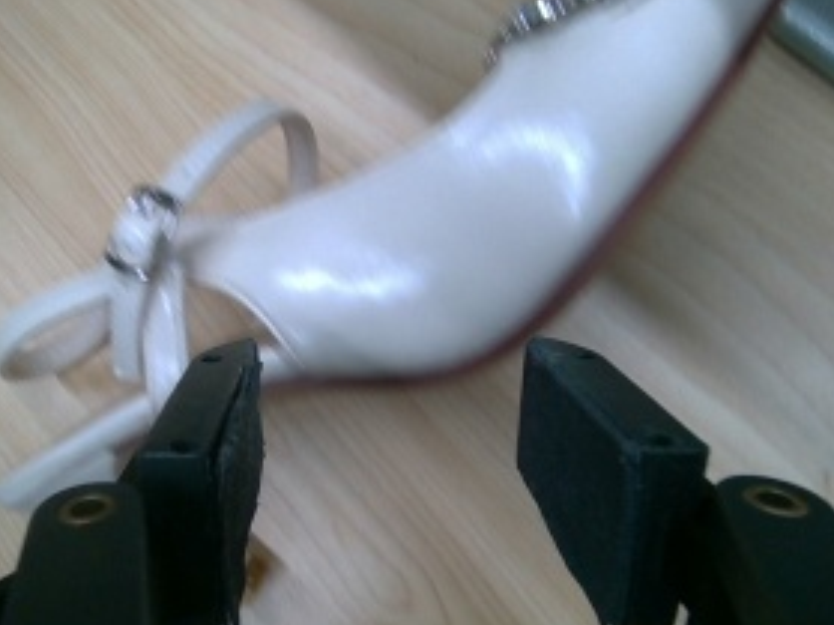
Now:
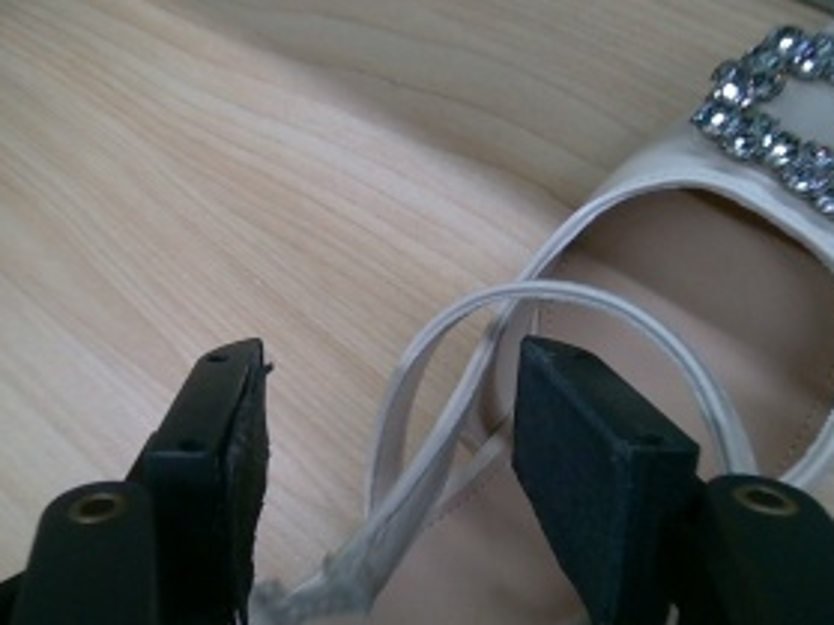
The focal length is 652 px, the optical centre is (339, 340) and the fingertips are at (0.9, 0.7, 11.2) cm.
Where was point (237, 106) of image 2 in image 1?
[261, 49]
